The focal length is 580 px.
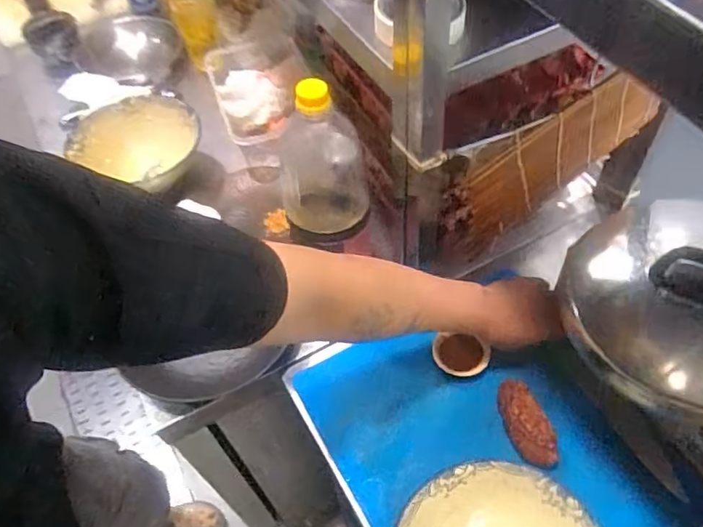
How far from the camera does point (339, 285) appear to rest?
471 mm

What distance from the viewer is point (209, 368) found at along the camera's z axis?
747 mm

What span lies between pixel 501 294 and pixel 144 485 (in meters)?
0.649

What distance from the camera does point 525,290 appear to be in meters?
0.678

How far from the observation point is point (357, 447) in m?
0.663

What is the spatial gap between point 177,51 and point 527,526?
3.652ft

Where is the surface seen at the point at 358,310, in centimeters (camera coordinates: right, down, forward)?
(0.7, 4.2, 49.0)

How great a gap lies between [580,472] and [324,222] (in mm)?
416

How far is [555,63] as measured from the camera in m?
0.744

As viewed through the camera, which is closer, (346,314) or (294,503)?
(346,314)

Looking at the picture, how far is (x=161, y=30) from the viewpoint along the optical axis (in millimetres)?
1233

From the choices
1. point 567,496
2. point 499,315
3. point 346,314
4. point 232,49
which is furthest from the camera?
point 232,49

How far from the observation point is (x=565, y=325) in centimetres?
60.6

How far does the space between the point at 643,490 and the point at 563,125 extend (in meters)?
0.414

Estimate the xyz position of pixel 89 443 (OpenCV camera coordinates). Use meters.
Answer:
(-0.387, 0.270, 0.858)

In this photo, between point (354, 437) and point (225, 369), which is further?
point (225, 369)

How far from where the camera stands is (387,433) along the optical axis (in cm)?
66.9

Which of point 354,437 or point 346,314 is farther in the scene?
point 354,437

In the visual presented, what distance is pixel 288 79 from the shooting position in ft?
3.329

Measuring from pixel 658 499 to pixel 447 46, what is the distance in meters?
0.527

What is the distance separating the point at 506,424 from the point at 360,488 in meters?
0.183

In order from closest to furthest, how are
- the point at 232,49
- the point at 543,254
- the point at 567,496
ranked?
the point at 567,496 → the point at 543,254 → the point at 232,49

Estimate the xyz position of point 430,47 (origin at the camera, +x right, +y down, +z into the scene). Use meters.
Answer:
(0.080, -0.211, 0.591)
